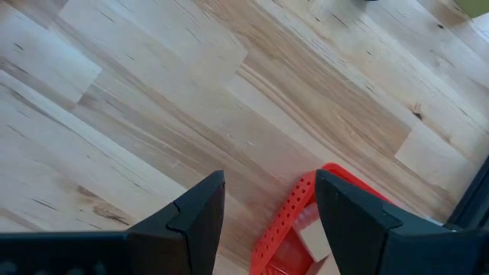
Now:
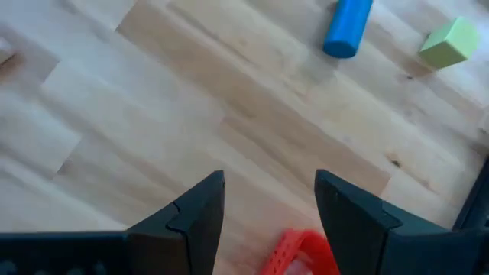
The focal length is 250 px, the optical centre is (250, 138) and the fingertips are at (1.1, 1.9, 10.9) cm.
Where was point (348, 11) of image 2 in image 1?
out of view
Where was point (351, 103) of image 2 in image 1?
[377, 50]
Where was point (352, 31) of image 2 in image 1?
out of view
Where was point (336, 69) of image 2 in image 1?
[364, 12]
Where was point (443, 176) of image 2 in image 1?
[466, 132]
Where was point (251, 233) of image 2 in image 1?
[269, 176]
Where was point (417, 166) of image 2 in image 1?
[440, 121]
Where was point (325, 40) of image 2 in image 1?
out of view
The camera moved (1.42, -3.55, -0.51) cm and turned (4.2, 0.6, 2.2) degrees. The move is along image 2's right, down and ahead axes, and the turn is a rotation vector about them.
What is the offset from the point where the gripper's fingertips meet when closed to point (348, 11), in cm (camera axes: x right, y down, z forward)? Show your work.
In image 1: out of view, so can't triangulate
Depth ≈ 21.8 cm
Right of the camera ≈ 8.7 cm
Down from the camera ≈ -11.1 cm
Offset = (right, down, depth) − fingertips = (8.7, -11.1, 21.8) − (1.1, 1.9, 10.9) = (7.6, -13.0, 10.9) cm
Is that point where the fingertips would close? no
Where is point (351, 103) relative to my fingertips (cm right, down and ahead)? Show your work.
In image 1: (377, 50)
Lens distortion: small
With the camera's turn undone = (377, 50) rotated by (-4.2, -0.6, -2.2) degrees = (368, 66)
Shift in y = 66 − 103 = -37 px
Pixels from centre = 66 − 138 = -72 px
Depth = (focal length × move down − pixels from centre × move ahead) / shift = (250 × (-3.55) − (-72) × (-0.51)) / (-37) = (-887.5 − 36.72) / (-37) = -924.22 / (-37) = 25.0 cm
Right of the camera = (x − centre x) × depth / focal length = (351 − 250) × 25.0 / 250 = 10.1 cm
Down from the camera = (y − centre y) × depth / focal length = (103 − 138) × 25.0 / 250 = -3.5 cm
Offset = (right, down, depth) − fingertips = (10.1, -3.5, 25.0) − (1.1, 1.9, 10.9) = (9.0, -5.4, 14.1) cm
Is that point where the fingertips would close? no
